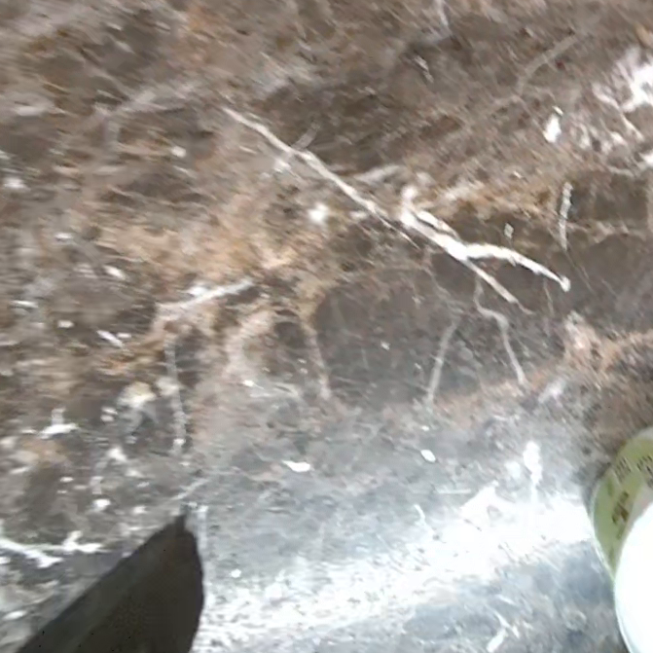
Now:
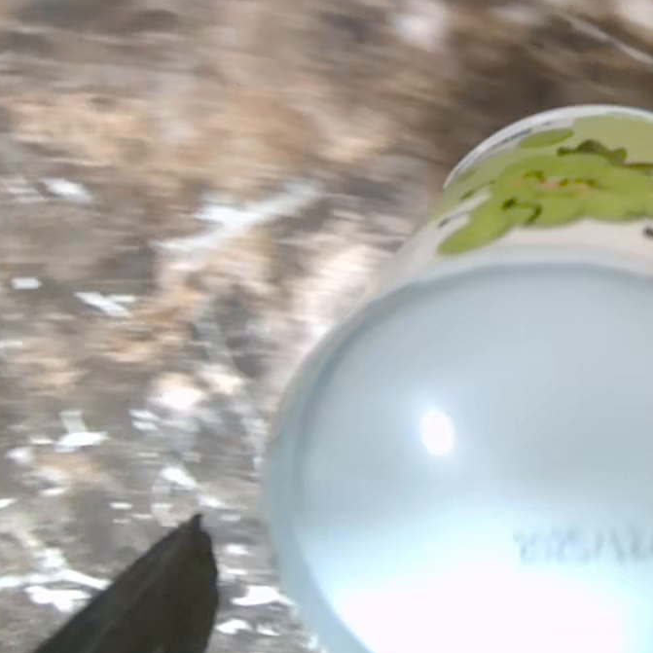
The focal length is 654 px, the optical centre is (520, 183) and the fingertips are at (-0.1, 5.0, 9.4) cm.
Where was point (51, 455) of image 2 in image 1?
[30, 442]
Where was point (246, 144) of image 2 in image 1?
[223, 257]
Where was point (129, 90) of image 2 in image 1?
[170, 226]
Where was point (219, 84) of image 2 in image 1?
[217, 228]
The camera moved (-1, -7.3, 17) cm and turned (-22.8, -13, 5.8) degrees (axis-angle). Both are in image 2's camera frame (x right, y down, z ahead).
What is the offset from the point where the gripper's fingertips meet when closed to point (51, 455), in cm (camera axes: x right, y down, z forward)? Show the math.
Same point in image 1: (30, 442)
Lens distortion: small
With the camera's turn undone = (30, 442) rotated by (22.8, 13, -5.8) degrees = (268, 187)
Parallax in y = 187 - 455 = -268 px
Pixels from centre = 187 - 183 = 4 px
Depth = (focal length * move down - pixels from centre * move ahead) / parallax = (654 * (-7.3) - 4 * 17) / (-268) = (-4774.2 - 68) / (-268) = -4842.2 / (-268) = 18.1 cm
Right of the camera ≈ -13.0 cm
Down from the camera ≈ 7.1 cm
From the fingertips = (right, down, depth) - fingertips = (-13.0, 7.1, 18.1) - (-0.1, 5.0, 9.4) = (-12.9, 2.1, 8.7) cm
Between the fingers? no
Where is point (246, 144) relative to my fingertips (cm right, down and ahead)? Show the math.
Same point in image 1: (223, 257)
Lens distortion: small
With the camera's turn undone = (223, 257) rotated by (22.8, 13, -5.8) degrees = (379, 16)
Parallax in x = 379 - 246 = 133 px
Pixels from centre = 379 - 520 = -141 px
Depth = (focal length * move right - pixels from centre * move ahead) / parallax = (654 * (-1) - (-141) * 17) / 133 = (-654 - (-2397)) / 133 = 1743 / 133 = 13.1 cm
Right of the camera = (x - centre x) * depth / focal length = (246 - 520) * 13.1 / 654 = -5.5 cm
Down from the camera = (y - centre y) * depth / focal length = (144 - 183) * 13.1 / 654 = -0.8 cm
From the fingertips = (right, down, depth) - fingertips = (-5.5, -0.8, 13.1) - (-0.1, 5.0, 9.4) = (-5.4, -5.8, 3.7) cm
Between the fingers? no
